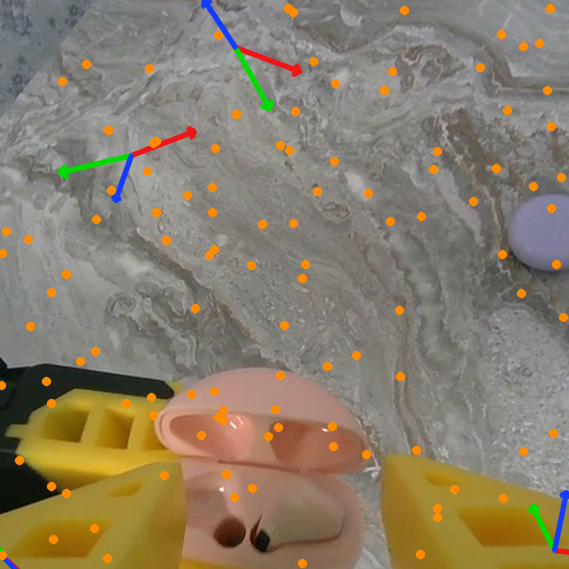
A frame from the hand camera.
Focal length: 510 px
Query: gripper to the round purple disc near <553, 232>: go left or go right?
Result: right
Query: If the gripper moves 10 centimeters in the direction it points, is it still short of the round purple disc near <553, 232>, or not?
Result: yes
